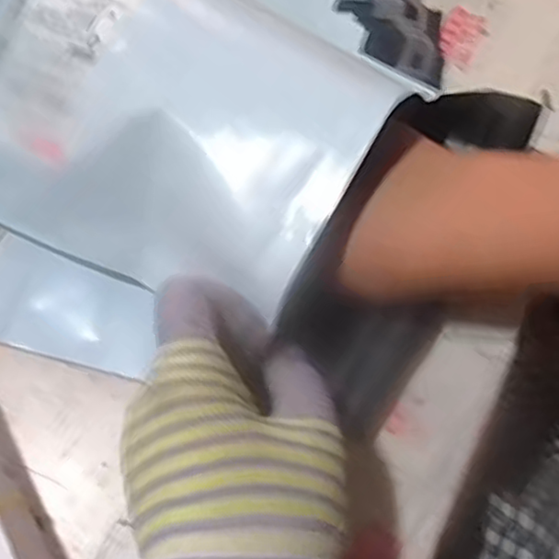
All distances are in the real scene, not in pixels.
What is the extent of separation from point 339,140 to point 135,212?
0.100 metres

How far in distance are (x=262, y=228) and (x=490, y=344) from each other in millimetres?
127

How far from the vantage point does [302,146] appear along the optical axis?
0.291 metres

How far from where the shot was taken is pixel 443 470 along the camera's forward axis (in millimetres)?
316

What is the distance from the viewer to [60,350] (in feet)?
1.105

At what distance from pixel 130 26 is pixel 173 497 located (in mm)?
214

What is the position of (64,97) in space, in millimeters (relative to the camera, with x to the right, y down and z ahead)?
(-103, -87, 324)

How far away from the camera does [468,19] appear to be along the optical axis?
0.409m

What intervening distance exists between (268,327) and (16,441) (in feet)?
0.448

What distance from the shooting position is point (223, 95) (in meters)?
0.309

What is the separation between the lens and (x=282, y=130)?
297mm

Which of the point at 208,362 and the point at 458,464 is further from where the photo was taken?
the point at 458,464

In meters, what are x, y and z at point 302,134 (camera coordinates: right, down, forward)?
(0.009, -0.062, 0.293)

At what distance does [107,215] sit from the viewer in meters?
0.325

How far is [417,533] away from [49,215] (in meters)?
0.221

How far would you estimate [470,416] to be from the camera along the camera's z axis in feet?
1.073

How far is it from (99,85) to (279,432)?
180mm

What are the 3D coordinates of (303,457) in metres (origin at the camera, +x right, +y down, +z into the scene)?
(0.007, 0.059, 0.241)

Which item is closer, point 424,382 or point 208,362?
point 208,362

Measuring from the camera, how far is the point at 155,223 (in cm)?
31.5
